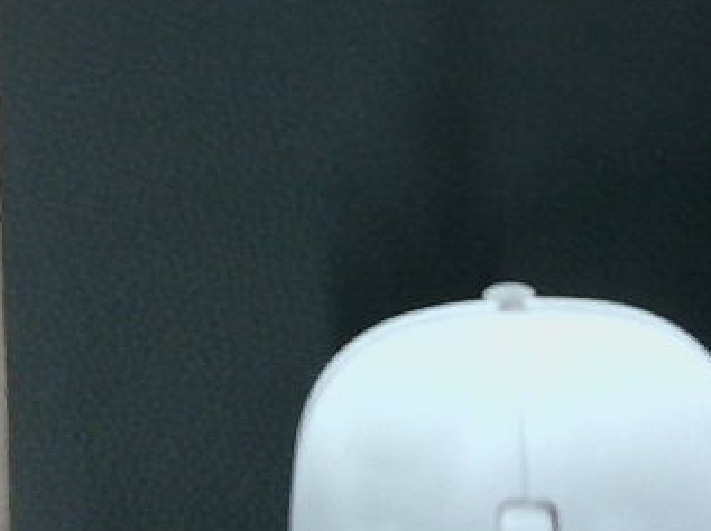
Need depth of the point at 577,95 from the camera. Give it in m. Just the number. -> 0.157
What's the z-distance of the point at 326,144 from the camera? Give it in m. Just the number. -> 0.160
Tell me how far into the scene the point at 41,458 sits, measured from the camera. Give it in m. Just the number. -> 0.174
